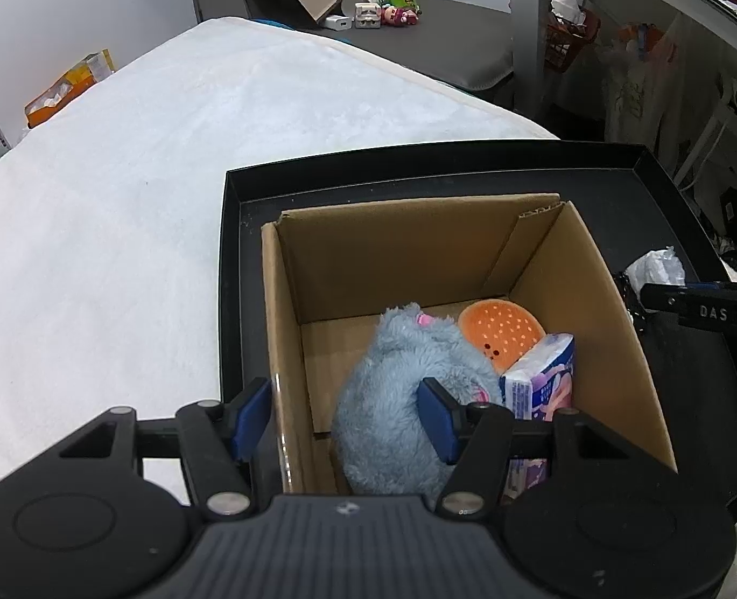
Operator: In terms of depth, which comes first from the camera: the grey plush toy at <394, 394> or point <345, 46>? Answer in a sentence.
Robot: Pretty sure it's the grey plush toy at <394, 394>.
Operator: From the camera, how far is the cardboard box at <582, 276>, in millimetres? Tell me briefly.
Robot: About 182 mm from the camera.
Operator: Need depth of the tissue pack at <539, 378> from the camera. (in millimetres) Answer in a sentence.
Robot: That's 163 mm.
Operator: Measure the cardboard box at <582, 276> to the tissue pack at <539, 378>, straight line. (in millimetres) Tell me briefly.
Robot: approx 60 mm
